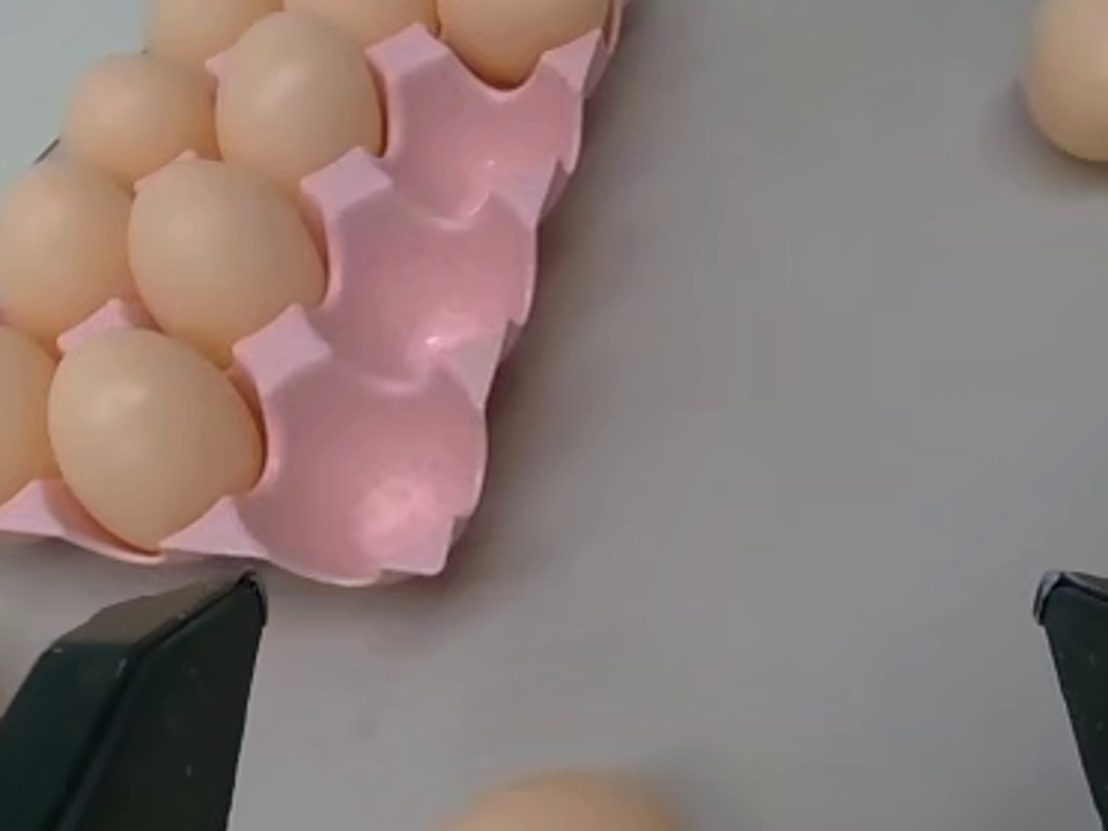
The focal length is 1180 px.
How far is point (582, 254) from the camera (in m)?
0.28
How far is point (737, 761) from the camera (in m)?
0.20
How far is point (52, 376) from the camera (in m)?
0.24
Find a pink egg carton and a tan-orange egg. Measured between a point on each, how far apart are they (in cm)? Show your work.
Pink egg carton: pixel (367, 382), depth ≈ 23.7 cm
Tan-orange egg: pixel (156, 436), depth ≈ 22.2 cm
Gap in the image plane ≈ 4.0 cm
Depth gap = 23.7 - 22.2 = 1.5 cm
Straight-line distance = sqrt(gap in the image plane^2 + depth gap^2) = sqrt(4.0^2 + 1.5^2) = 4.3 cm
